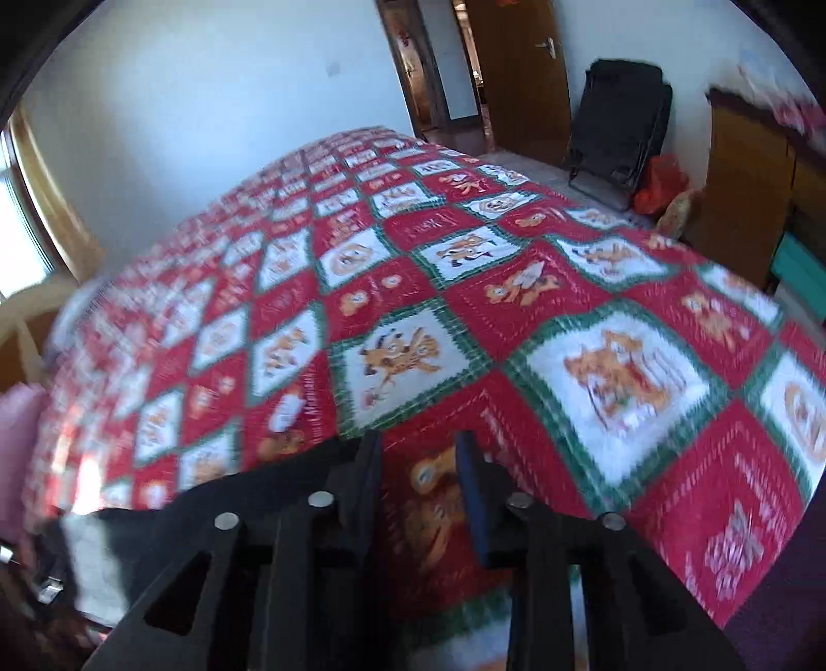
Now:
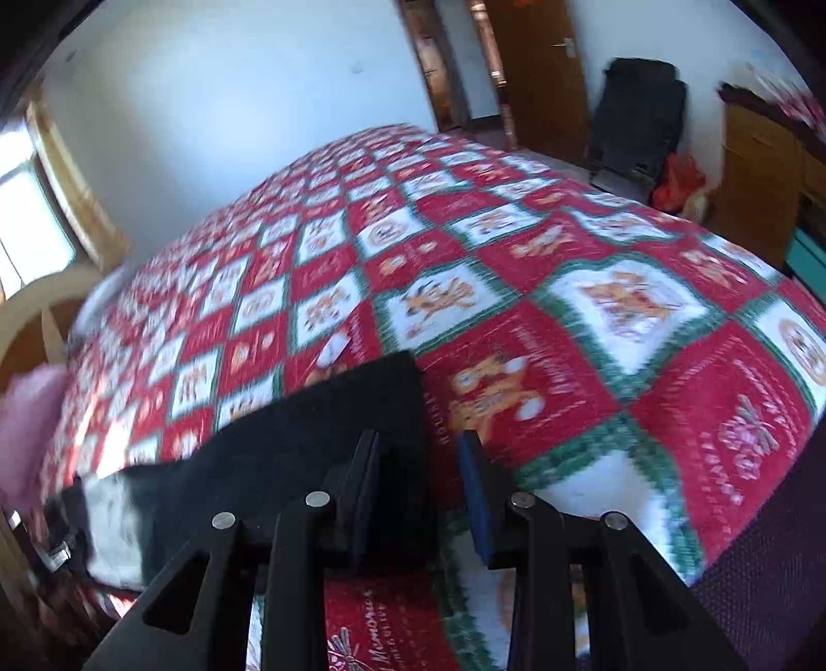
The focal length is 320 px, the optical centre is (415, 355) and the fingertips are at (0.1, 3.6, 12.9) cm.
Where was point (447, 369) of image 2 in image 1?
[405, 458]
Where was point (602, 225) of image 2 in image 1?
[589, 257]
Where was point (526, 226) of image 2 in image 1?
[502, 258]
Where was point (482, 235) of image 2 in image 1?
[453, 268]
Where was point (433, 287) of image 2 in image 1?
[394, 339]
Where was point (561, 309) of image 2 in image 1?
[539, 391]
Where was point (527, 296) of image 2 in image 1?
[499, 364]
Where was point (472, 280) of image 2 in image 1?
[438, 333]
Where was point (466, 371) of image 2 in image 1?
[425, 463]
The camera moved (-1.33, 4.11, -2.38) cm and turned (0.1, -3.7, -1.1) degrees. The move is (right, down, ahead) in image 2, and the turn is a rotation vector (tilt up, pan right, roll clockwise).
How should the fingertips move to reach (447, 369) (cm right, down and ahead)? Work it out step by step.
Same point in image 1: (405, 458)
Lens distortion: small
With the camera's turn undone = (405, 458) rotated by (-0.1, 3.7, 1.1) degrees = (424, 459)
Parallax in y = 459 - 369 = 90 px
Pixels from centre = 459 - 355 = 104 px
Depth = (focal length · move down - pixels from centre · move ahead) / parallax = (320 · 4.11 - 104 · (-2.38)) / 90 = (1315.2 - (-247.52)) / 90 = 1562.72 / 90 = 17.4 cm
Right of the camera = (x - centre x) · depth / focal length = (447 - 415) · 17.4 / 320 = 1.7 cm
Down from the camera = (y - centre y) · depth / focal length = (369 - 355) · 17.4 / 320 = 0.8 cm
From the fingertips = (right, down, depth) - fingertips = (1.7, 0.8, 17.4) - (0.1, 3.6, 12.9) = (1.6, -2.8, 4.5) cm
Is that point where the fingertips would close? no
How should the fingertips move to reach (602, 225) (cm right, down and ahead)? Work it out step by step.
Same point in image 1: (589, 257)
Lens distortion: too large to triangulate
Depth ≈ 22.3 cm
Right of the camera ≈ 16.0 cm
Down from the camera ≈ -11.1 cm
From the fingertips = (right, down, depth) - fingertips = (16.0, -11.1, 22.3) - (0.1, 3.6, 12.9) = (15.9, -14.7, 9.4) cm
Is that point where the fingertips would close? no
